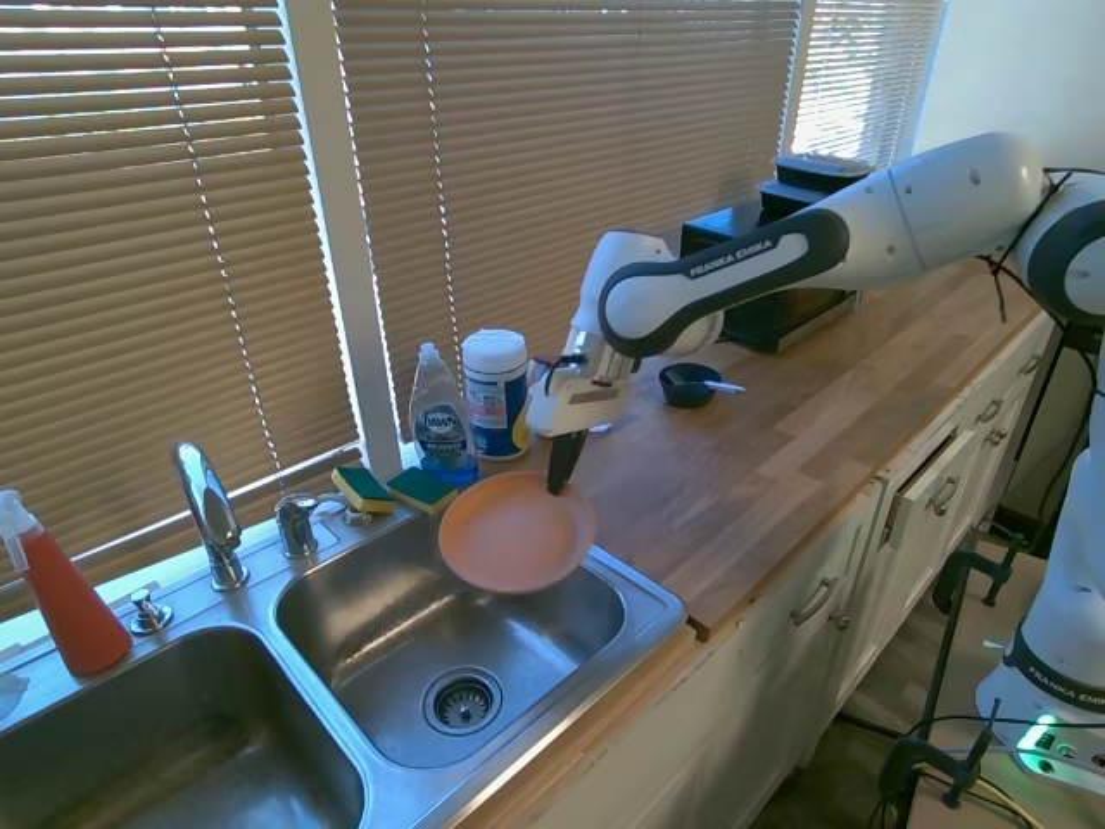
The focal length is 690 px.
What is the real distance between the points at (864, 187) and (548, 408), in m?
0.399
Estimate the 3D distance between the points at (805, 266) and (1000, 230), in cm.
17.3
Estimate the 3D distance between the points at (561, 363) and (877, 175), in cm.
37.6
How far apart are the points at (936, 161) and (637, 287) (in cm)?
29.3
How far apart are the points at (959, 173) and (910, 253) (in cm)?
7.6
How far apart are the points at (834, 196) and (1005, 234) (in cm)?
15.6
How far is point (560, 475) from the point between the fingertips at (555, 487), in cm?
2.7
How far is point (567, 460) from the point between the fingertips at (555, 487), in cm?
5.1
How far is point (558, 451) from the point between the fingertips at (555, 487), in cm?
5.8
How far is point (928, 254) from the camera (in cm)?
65.1
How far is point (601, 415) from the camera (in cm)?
92.6
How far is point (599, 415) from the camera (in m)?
0.921
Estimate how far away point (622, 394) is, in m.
0.957
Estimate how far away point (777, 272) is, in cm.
66.1
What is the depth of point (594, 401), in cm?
89.2
